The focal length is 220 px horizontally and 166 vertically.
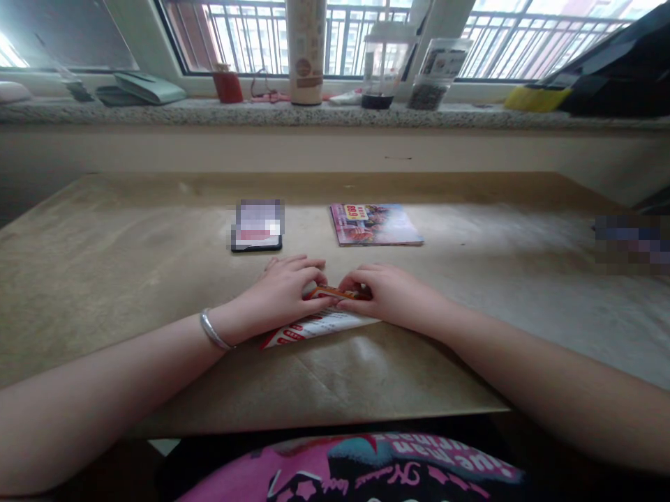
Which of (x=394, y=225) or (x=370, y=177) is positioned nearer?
(x=394, y=225)

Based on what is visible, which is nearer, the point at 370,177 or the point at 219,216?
the point at 219,216

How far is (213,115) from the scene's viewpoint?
15.57 inches

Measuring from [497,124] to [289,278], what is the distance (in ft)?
1.916

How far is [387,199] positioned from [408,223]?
0.322 ft

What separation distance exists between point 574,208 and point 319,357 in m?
0.623

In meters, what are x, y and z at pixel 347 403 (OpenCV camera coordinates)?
(0.011, 0.185, 0.204)

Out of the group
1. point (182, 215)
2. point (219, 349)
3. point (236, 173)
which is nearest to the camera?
point (219, 349)

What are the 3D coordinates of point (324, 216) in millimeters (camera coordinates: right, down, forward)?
(-22, -87, 418)

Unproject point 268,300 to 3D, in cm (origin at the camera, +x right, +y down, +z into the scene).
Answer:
(-6.7, 6.6, 21.7)

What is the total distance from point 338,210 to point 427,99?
12.54 inches

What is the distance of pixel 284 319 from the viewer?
0.225m

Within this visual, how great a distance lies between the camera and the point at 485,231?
42.1 centimetres

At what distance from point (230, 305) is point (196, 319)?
0.033 meters

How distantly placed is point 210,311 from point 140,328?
11.6 cm

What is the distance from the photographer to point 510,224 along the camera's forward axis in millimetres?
441

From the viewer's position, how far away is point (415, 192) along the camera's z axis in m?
0.511

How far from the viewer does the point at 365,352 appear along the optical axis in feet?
0.786

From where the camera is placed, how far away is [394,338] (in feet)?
0.835

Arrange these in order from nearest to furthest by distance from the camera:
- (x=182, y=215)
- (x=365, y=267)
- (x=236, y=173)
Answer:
(x=365, y=267)
(x=182, y=215)
(x=236, y=173)

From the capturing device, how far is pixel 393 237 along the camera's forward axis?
38.7 cm

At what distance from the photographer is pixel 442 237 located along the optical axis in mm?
400
